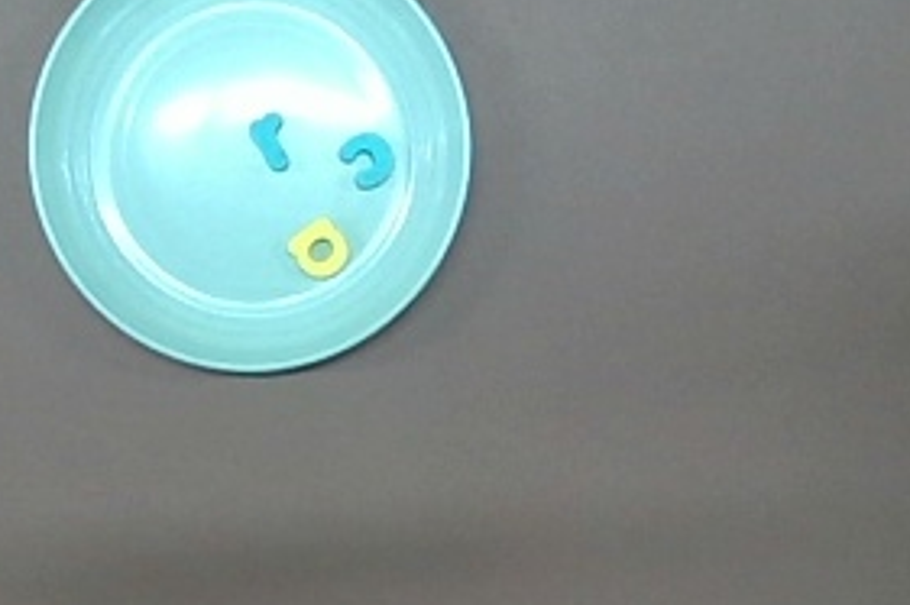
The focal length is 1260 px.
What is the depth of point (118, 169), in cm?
57.7
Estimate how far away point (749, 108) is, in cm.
58.2
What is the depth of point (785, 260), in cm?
59.0
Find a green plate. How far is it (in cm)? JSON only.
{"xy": [124, 231], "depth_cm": 58.1}
